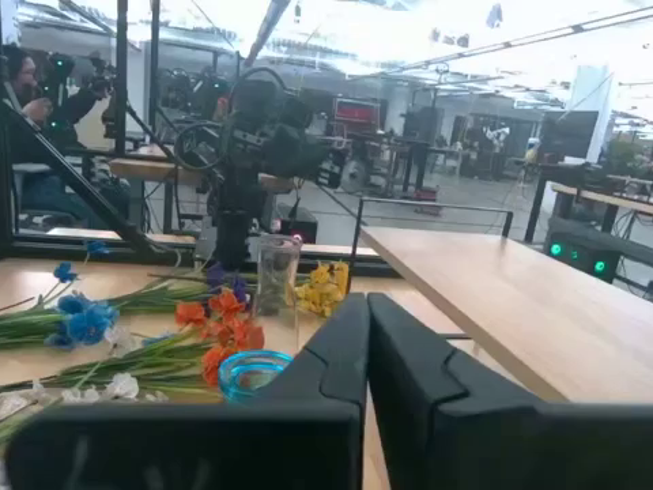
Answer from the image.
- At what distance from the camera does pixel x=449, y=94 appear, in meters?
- That's 4.550 m.
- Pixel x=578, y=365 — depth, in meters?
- Somewhere near 0.248 m.
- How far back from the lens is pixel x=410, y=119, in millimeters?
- It's 4602 mm away.
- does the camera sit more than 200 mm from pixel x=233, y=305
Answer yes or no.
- yes
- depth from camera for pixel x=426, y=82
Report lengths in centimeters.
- Maybe 453.3 cm.
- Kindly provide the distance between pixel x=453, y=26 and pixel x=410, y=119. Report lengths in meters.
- Estimated: 0.982 m.
